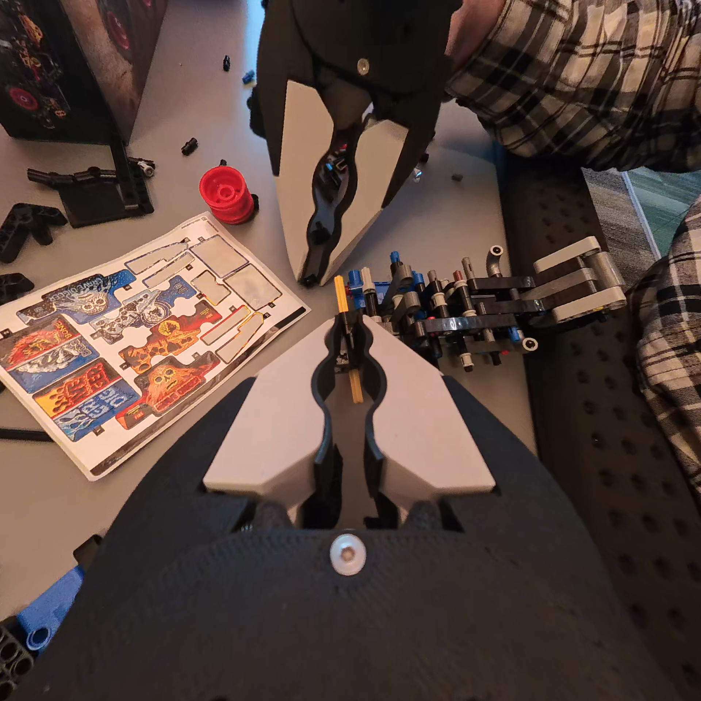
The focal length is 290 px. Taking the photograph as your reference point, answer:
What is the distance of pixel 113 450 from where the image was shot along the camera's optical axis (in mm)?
143

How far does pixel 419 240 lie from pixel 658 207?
2622 millimetres

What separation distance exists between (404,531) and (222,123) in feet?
1.071

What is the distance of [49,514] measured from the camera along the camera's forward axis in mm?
131

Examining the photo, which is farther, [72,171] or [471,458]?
[72,171]

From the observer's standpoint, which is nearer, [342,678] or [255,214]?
[342,678]

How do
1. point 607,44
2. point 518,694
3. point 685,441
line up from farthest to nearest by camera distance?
point 607,44 > point 685,441 > point 518,694

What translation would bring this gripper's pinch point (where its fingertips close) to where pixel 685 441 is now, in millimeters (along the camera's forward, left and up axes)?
(36, -214, -74)

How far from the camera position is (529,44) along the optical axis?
20.4 cm

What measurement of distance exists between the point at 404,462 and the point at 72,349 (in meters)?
0.184

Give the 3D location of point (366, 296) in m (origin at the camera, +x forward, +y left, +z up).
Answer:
(0.166, -0.009, 0.030)

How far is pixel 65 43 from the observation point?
0.551 ft

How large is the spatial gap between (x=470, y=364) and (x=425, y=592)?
5.51 inches

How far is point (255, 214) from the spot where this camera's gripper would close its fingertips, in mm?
134

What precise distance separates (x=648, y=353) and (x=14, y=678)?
0.357 meters

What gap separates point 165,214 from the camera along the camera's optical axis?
20.6 centimetres

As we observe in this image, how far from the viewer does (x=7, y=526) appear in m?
0.127

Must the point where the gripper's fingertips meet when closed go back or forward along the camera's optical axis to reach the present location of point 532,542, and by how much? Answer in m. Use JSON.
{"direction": "back", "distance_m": 0.097}

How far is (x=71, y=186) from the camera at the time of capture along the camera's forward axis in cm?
19.4

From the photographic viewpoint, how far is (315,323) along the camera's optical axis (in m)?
0.199

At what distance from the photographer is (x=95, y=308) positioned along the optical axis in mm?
168

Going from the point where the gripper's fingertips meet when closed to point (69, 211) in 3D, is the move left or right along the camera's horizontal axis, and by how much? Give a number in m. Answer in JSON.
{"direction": "left", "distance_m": 0.178}

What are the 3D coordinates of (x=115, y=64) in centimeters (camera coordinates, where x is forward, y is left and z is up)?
(20.4, 16.3, 19.9)

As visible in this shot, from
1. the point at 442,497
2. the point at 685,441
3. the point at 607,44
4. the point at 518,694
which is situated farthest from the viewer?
the point at 607,44

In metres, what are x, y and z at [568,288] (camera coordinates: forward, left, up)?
(0.166, -0.123, 0.035)

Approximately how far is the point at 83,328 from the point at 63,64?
16.0 centimetres
